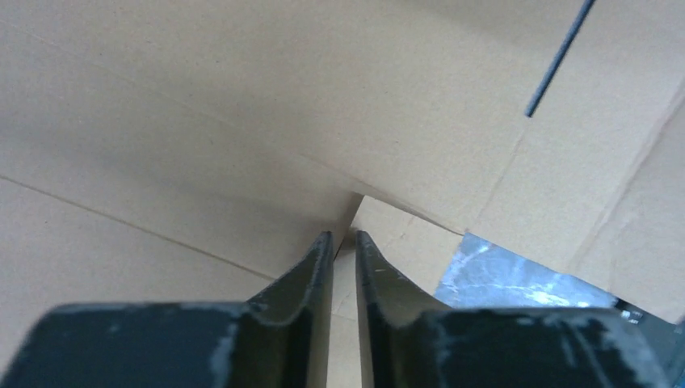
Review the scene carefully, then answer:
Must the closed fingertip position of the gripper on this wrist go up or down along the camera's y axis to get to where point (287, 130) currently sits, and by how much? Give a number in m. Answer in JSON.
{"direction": "up", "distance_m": 0.046}

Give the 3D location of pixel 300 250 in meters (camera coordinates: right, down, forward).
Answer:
(-0.022, 0.026, 0.163)

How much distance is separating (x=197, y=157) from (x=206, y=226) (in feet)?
0.102

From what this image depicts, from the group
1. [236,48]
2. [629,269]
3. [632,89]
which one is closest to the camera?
[236,48]

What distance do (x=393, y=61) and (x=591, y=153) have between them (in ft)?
0.353

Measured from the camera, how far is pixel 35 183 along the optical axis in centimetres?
14.5

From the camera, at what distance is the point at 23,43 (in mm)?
133

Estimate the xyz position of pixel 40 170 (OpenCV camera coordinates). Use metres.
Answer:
(-0.128, -0.010, 0.144)

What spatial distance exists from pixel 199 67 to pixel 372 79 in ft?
0.235

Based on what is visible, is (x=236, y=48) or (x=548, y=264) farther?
(x=548, y=264)

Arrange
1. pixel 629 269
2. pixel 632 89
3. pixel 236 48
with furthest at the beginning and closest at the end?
pixel 629 269 > pixel 632 89 > pixel 236 48

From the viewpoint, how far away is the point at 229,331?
3.1cm

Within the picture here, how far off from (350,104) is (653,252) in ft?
0.591

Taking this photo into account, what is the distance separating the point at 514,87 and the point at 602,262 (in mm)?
106

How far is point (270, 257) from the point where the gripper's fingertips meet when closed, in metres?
0.038

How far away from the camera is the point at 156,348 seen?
30mm

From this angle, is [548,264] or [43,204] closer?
[43,204]

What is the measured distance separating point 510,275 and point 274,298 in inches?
5.60

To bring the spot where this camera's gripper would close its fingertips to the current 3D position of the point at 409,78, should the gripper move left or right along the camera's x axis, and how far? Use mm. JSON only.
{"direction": "right", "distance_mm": 28}

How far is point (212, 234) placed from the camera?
6.18 inches

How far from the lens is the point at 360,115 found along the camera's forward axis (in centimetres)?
15.3

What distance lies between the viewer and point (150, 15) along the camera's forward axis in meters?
0.136

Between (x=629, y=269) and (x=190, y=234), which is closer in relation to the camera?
(x=190, y=234)

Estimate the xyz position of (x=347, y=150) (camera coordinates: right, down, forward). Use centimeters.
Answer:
(0.0, -2.0, 15.5)

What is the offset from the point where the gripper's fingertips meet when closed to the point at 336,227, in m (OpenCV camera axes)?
(-0.003, -0.004, 0.013)

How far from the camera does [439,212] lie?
0.167 meters

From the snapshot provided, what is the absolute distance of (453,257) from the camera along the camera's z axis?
173mm
